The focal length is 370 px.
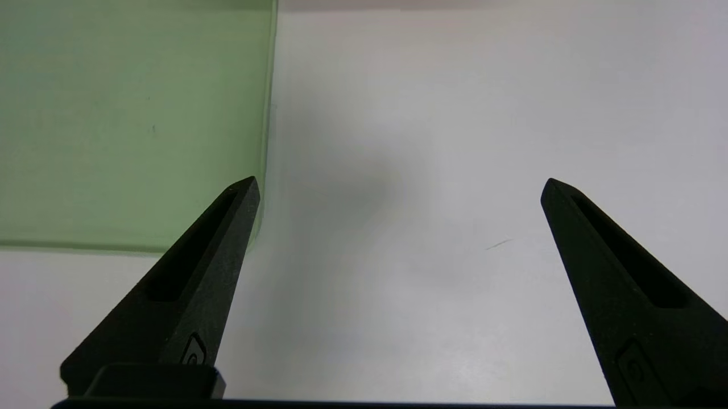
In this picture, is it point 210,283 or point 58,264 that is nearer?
point 210,283

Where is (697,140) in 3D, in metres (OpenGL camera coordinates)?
(0.275, 0.055, -0.304)

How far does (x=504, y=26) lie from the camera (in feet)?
1.06

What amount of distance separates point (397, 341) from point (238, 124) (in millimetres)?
230

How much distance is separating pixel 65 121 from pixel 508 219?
403 millimetres

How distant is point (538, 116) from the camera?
31.3cm

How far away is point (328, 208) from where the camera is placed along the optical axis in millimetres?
314

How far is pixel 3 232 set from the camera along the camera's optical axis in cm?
32.6

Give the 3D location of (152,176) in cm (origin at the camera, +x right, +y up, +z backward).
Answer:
(-19.0, 2.6, -32.4)

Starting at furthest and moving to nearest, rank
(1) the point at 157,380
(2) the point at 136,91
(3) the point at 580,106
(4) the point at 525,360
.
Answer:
(2) the point at 136,91 > (3) the point at 580,106 > (4) the point at 525,360 > (1) the point at 157,380

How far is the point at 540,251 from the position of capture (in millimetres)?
301

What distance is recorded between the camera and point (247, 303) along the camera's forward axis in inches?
12.19

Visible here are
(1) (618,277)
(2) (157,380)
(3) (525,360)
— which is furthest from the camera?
(3) (525,360)

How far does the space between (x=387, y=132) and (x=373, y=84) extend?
0.147ft

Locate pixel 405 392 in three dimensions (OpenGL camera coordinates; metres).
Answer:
(0.031, -0.149, -0.295)

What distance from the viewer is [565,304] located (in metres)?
0.29

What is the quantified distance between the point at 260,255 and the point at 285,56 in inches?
7.01

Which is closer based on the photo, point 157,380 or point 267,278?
point 157,380

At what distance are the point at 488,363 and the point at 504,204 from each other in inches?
5.08

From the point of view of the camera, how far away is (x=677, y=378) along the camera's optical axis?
0.06 meters

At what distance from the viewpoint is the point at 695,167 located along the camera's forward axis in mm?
302

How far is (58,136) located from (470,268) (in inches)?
15.16

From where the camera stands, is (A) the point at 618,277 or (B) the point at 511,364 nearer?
(A) the point at 618,277
